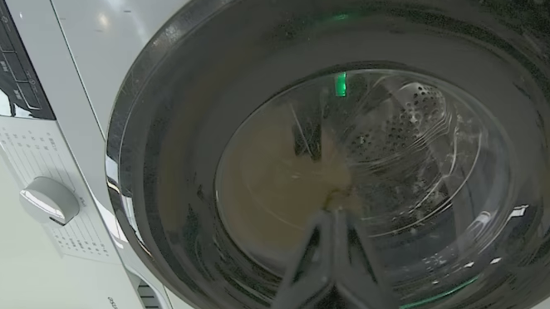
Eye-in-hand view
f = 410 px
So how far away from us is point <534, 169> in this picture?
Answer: 35.1cm.
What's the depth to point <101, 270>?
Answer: 50.1cm.
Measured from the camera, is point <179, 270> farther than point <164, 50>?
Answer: Yes.
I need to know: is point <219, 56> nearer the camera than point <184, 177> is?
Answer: Yes.
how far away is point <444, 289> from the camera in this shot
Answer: 46.7cm.
